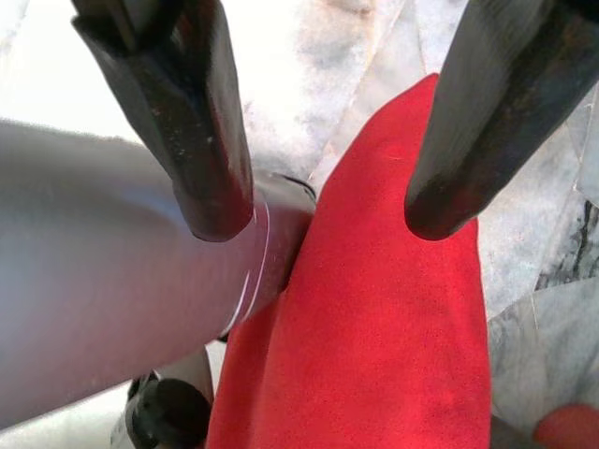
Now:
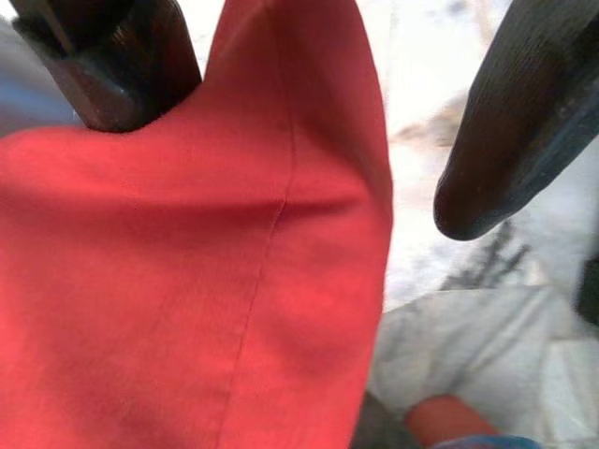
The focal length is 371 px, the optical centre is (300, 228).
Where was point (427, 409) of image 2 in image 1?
[556, 422]
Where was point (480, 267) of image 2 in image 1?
[573, 257]
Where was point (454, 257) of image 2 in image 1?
[542, 253]
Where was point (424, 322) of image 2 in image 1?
[526, 327]
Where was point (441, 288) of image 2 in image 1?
[535, 288]
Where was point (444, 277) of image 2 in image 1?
[535, 276]
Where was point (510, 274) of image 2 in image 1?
out of view
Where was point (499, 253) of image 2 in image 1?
[589, 238]
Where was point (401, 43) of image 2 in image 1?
[432, 61]
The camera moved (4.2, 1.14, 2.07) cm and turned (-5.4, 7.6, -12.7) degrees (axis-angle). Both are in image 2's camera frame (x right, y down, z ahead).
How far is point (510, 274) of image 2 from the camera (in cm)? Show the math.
In image 1: out of view, so can't triangulate
Depth by eye ≈ 79.5 cm
